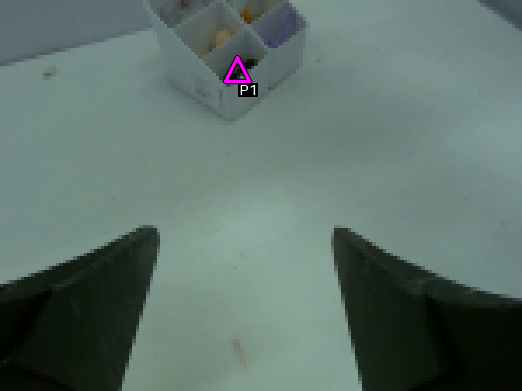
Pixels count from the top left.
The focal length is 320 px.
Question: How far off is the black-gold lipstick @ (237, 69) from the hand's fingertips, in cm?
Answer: 39.1 cm

